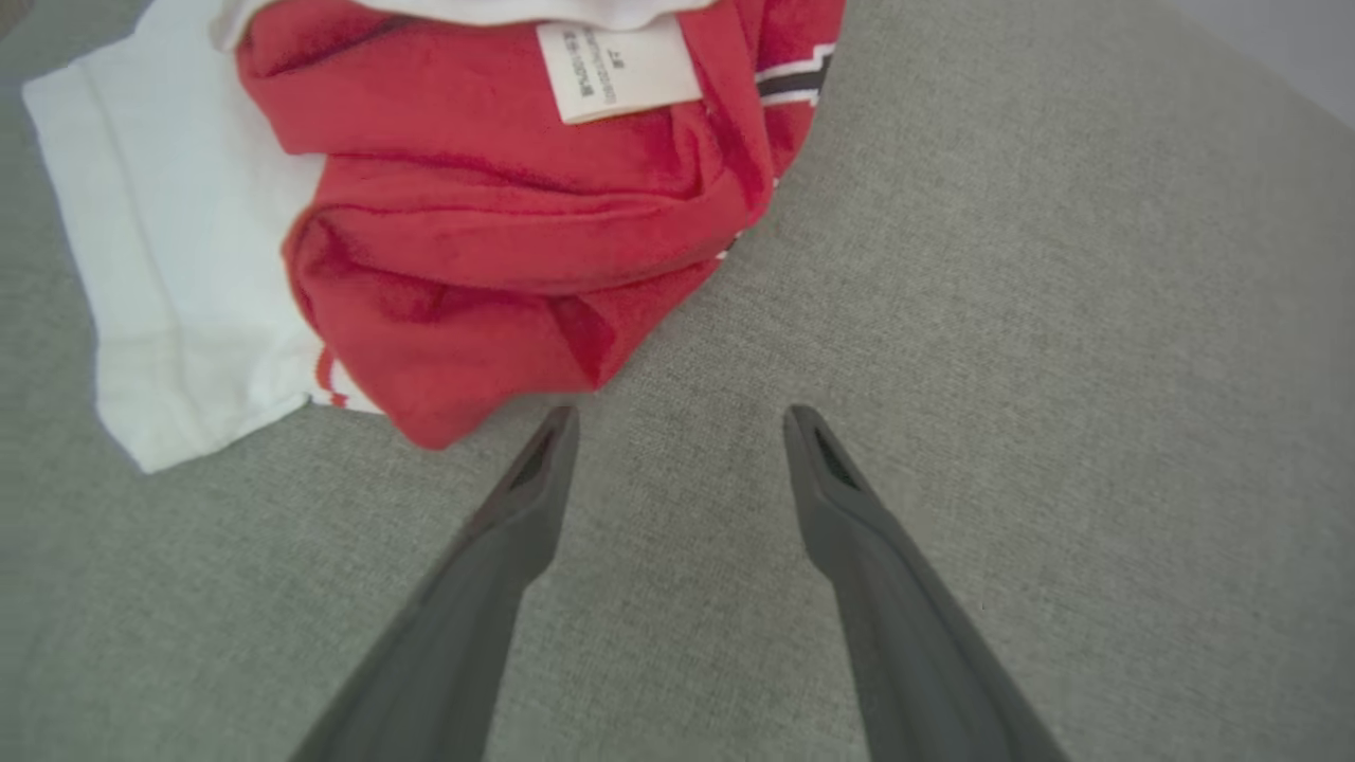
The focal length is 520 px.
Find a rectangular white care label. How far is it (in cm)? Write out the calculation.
Location: (622, 72)
Edge pixels: (548, 76), (686, 48)
Size in the image = sqrt((686 - 548)**2 + (76 - 48)**2) = 141 px
True size ~ 3.0 cm
Distance = focal length * true size / size in the image = 520 * 3.0 / 141 = 11.1 cm
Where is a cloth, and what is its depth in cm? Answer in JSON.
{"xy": [185, 192], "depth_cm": 12.7}
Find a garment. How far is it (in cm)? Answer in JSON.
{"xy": [510, 234], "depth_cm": 9.9}
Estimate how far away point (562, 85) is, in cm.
11.0
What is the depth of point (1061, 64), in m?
0.169
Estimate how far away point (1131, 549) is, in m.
0.128
